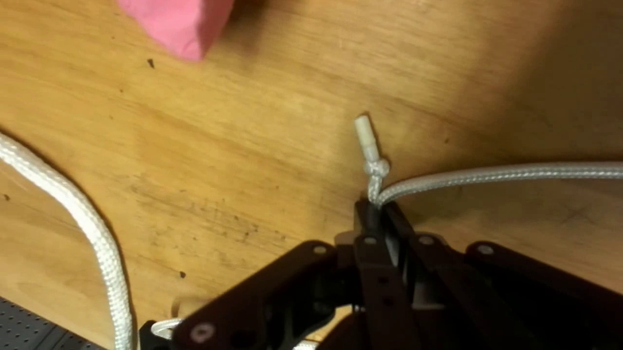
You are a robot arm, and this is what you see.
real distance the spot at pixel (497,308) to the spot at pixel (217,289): 7.8in
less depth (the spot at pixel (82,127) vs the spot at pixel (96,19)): the spot at pixel (96,19)
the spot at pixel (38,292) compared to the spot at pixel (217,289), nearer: the spot at pixel (217,289)
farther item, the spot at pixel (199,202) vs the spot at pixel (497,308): the spot at pixel (199,202)
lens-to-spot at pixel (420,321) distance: 3.5in
